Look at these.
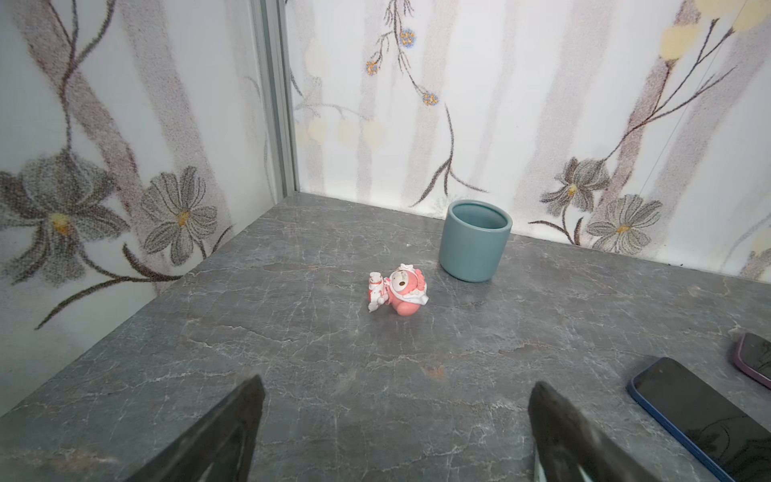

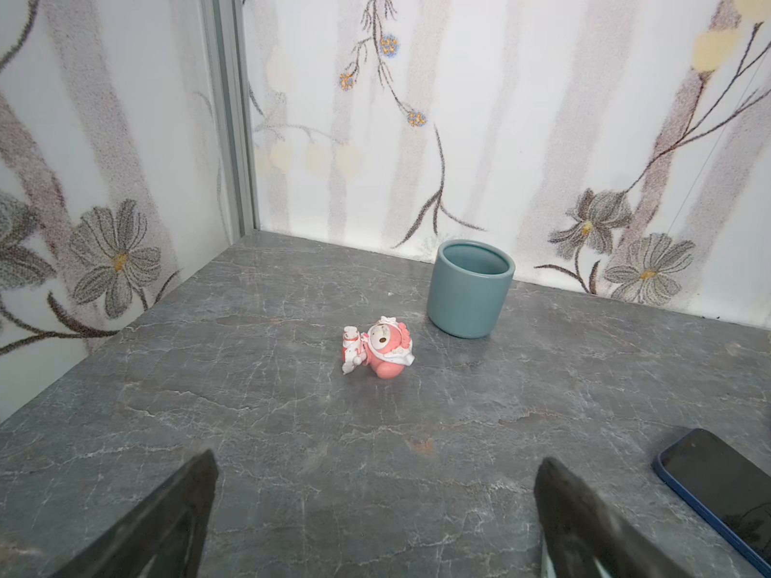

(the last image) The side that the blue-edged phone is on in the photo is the right.
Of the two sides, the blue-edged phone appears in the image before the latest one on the right.
